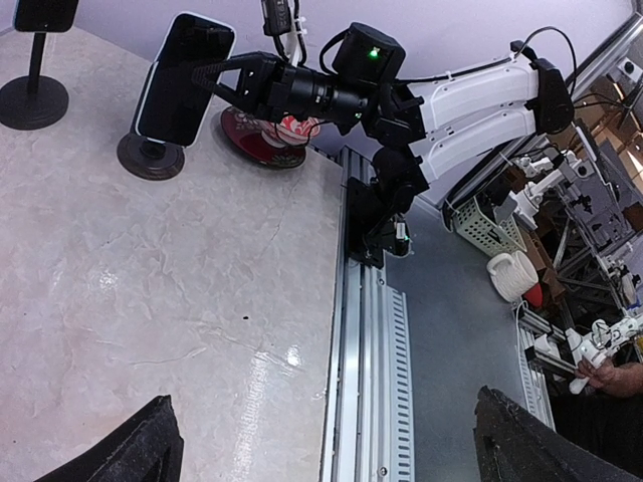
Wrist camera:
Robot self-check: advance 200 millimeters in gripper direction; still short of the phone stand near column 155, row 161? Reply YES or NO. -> YES
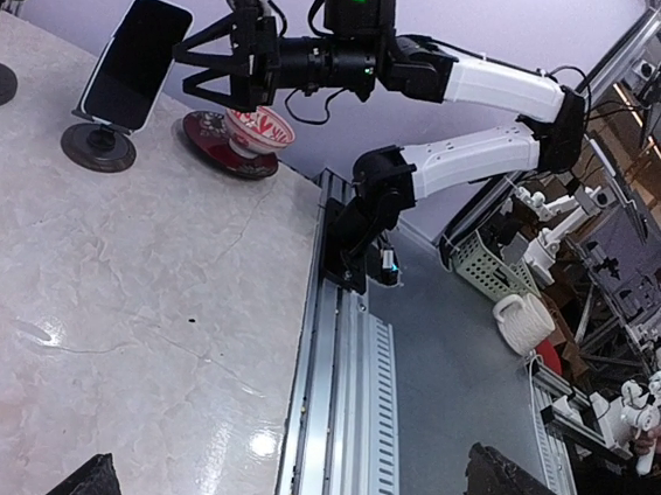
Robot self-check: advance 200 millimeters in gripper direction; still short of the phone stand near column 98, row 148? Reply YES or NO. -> YES
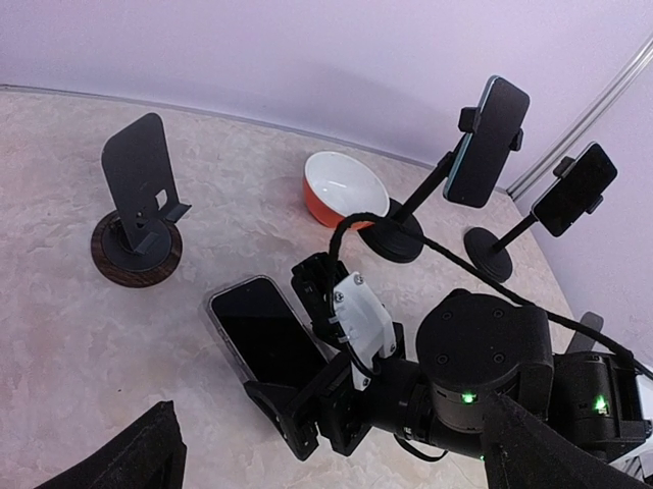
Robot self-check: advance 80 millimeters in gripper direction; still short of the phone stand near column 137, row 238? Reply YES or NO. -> YES
